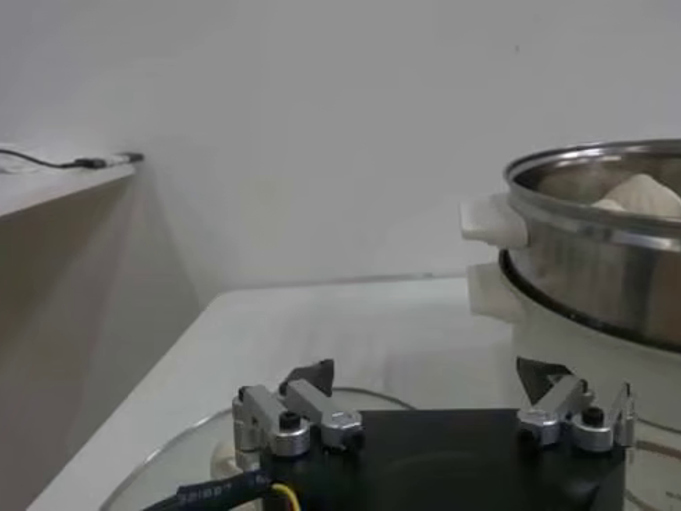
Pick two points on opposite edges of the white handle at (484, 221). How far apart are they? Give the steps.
True span ≈ 4.7 cm
Endpoints: (460, 221), (524, 221)
Apparent span = 524 − 460 = 64 px
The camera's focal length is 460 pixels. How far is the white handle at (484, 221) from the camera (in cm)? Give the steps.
Distance from the camera = focal length × true span / apparent span = 460 × 4.7 / 64 = 33.8 cm
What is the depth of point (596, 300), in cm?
26.5
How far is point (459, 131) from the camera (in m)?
0.640
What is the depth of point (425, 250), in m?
0.704
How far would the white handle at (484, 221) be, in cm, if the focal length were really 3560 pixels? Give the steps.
Distance from the camera = focal length × true span / apparent span = 3560 × 4.7 / 64 = 261.4 cm
